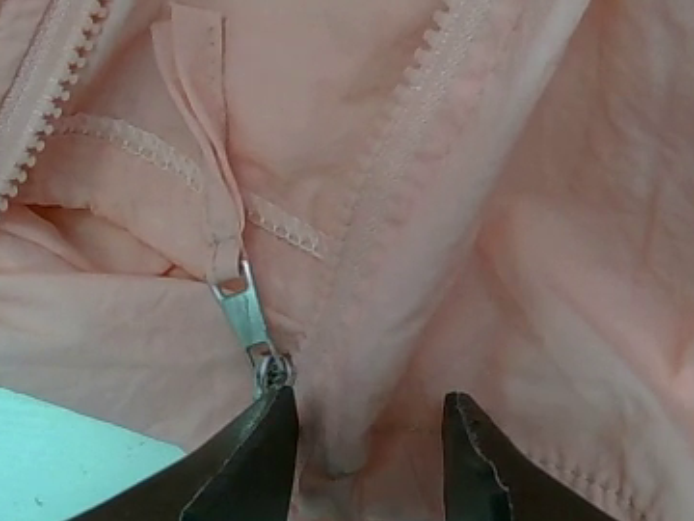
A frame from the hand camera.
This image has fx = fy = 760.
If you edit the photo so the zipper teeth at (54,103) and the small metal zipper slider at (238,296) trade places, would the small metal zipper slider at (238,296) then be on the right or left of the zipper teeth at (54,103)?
left
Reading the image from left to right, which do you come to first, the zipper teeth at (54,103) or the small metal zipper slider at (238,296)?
the zipper teeth
